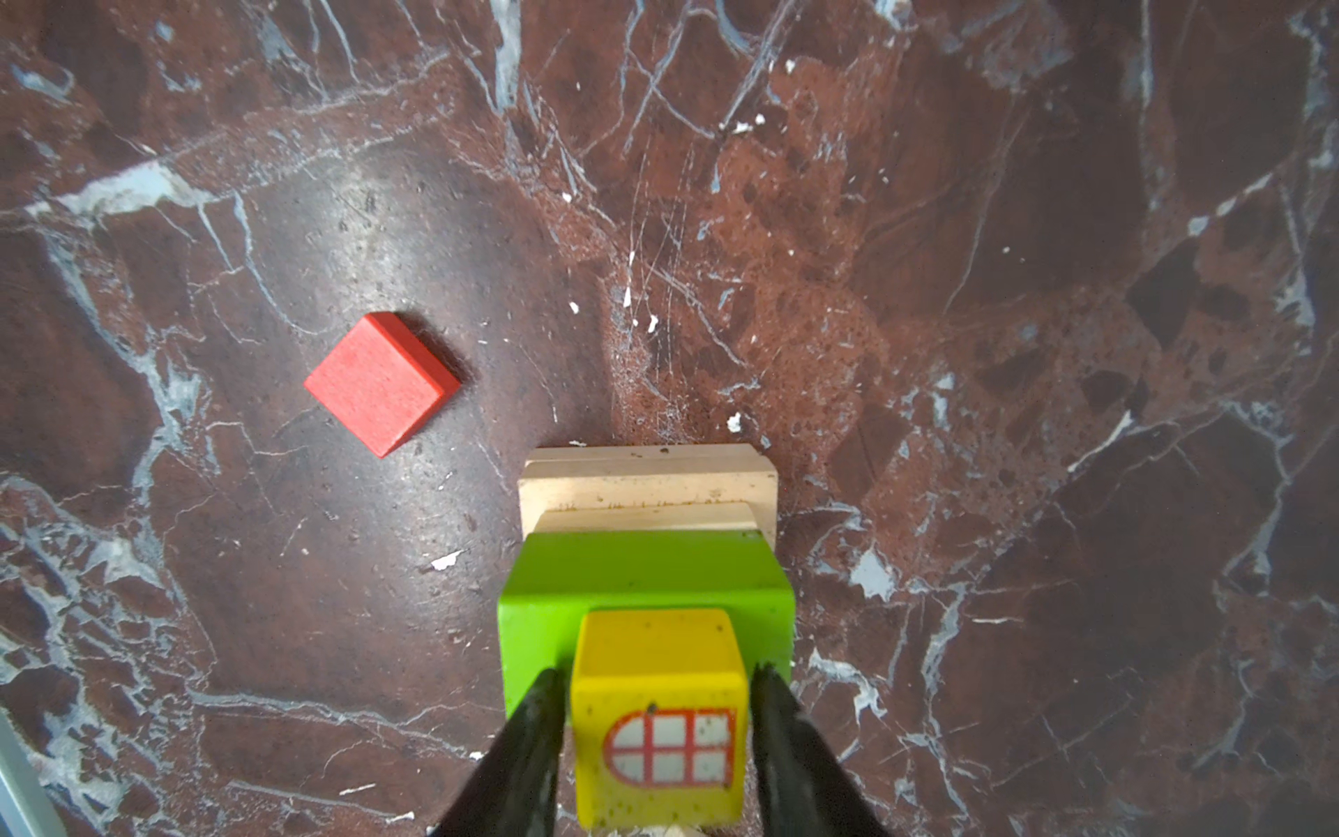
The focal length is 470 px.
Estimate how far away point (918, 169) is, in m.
0.15
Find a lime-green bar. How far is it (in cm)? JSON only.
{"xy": [579, 573], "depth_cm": 10.3}
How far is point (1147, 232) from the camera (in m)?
0.15
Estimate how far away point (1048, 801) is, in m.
0.21
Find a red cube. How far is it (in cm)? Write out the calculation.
Location: (379, 381)
Edges: (342, 423), (420, 342)
Size in pixels = sqrt((420 - 342)**2 + (423 - 342)**2) = 112 px
Actual size ~ 3.3 cm
Depth = focal length * actual size / size in pixels = 470 * 3.3 / 112 = 13.8 cm
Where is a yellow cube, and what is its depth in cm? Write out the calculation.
Location: (657, 672)
Edges: (573, 720), (748, 714)
Size in pixels = sqrt((748 - 573)**2 + (720 - 714)**2) = 175 px
Actual size ~ 2.9 cm
Depth = focal length * actual size / size in pixels = 470 * 2.9 / 175 = 7.8 cm
